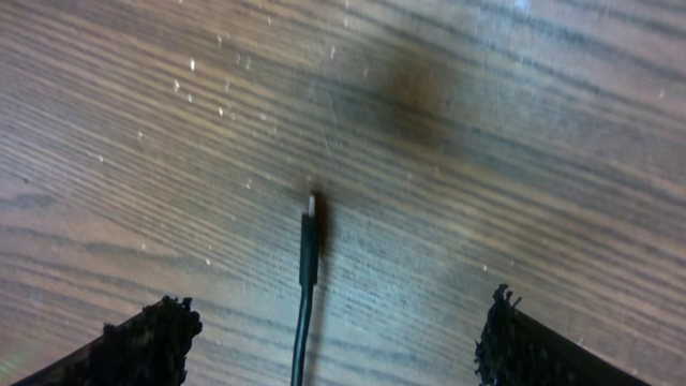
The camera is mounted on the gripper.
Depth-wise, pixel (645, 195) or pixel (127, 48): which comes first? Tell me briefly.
Pixel (645, 195).
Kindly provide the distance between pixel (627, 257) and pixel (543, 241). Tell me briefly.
Just about 26 mm.
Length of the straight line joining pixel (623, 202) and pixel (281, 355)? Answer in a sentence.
I get 144 mm.
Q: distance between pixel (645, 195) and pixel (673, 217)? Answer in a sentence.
It's about 11 mm.
